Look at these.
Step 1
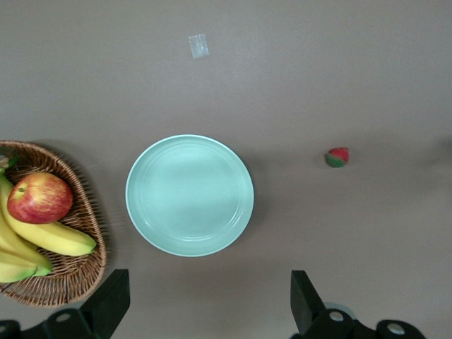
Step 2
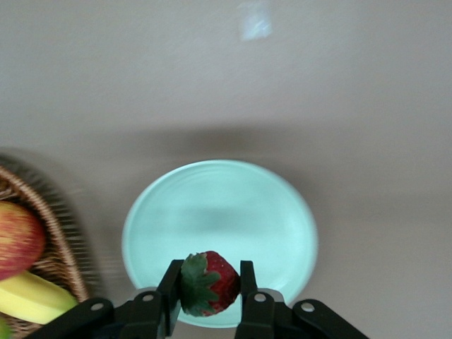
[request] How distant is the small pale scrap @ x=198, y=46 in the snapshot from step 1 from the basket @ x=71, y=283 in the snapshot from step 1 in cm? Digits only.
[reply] 44.0
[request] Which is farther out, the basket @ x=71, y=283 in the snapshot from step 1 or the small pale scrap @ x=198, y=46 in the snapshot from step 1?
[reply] basket
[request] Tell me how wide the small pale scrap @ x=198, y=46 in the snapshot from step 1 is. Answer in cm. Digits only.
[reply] 2.6
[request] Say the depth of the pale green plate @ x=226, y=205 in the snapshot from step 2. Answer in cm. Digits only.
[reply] 29.2
